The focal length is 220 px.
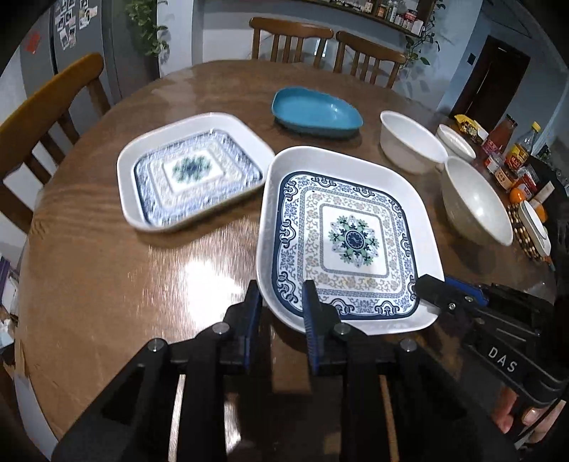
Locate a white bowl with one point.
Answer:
(408,142)

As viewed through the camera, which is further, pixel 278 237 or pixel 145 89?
pixel 145 89

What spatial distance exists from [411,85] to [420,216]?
5.209ft

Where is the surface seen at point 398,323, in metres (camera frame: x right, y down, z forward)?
(0.076, 0.062, 0.124)

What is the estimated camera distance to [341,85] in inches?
17.20

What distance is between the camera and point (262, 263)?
120 millimetres

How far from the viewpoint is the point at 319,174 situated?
0.178 metres

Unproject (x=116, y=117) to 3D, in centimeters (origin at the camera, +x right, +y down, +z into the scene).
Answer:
(-30.0, -20.3, 25.6)

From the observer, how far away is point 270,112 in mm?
292

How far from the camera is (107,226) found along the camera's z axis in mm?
153

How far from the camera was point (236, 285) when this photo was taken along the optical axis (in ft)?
0.493

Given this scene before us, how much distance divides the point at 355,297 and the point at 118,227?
0.673 ft

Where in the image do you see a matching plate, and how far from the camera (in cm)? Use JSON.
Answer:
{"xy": [192, 171], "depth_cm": 19.0}

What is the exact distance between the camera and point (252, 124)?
267 mm

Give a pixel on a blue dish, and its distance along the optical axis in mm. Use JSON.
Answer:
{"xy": [316, 114], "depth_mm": 293}

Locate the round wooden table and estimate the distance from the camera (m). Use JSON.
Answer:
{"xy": [142, 284], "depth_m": 0.135}

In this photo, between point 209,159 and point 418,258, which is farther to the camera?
point 209,159

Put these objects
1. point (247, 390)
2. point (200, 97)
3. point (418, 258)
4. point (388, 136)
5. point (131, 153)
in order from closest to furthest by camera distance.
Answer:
point (247, 390)
point (418, 258)
point (131, 153)
point (388, 136)
point (200, 97)

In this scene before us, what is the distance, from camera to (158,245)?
0.155 m

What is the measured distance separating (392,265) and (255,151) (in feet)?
0.549

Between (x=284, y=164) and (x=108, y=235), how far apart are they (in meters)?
0.170
